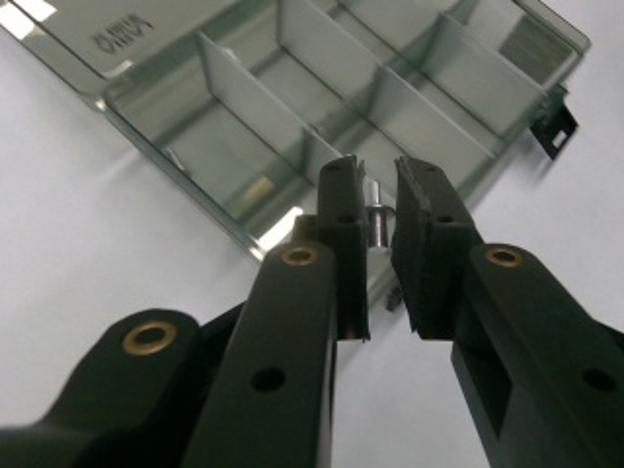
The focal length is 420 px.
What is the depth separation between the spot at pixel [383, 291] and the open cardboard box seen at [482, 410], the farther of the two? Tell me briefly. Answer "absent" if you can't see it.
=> absent
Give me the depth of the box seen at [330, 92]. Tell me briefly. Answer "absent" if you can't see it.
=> Looks like 0.227 metres.
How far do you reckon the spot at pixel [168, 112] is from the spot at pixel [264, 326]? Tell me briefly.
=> I get 0.178 metres.
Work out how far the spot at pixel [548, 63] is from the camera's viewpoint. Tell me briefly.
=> Depth: 0.224 metres.
